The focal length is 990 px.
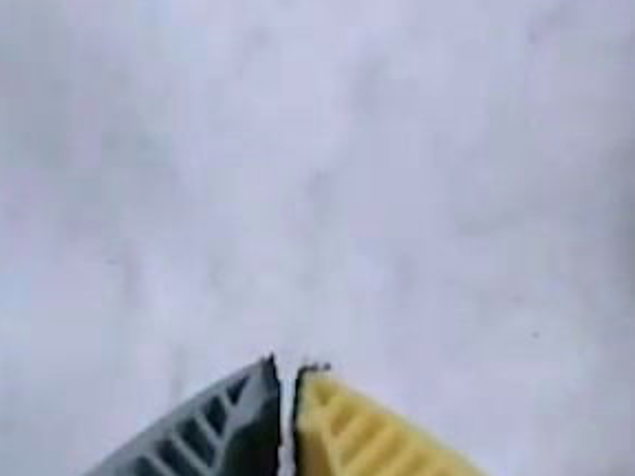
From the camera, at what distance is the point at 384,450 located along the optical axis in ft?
0.38

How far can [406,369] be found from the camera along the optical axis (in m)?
0.17

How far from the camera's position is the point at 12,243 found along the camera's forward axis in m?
0.17

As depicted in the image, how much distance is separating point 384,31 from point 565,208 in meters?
0.04

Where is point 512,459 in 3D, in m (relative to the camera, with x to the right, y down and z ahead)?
(0.034, 0.039, 0.173)

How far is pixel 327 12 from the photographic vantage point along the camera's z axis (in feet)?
0.54

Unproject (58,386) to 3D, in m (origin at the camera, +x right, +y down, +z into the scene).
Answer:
(-0.044, 0.025, 0.171)

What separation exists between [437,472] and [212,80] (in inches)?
3.23

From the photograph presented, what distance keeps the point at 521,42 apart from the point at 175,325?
0.247 feet

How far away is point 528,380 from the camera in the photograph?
6.74 inches

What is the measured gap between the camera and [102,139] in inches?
6.56

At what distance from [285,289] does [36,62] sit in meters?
0.06

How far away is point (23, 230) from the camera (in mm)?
168

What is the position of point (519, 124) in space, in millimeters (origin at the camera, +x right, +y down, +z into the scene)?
(34, -19, 166)

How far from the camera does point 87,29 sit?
0.541 feet

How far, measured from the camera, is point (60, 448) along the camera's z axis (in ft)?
0.56

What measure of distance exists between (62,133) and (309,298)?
0.162 feet
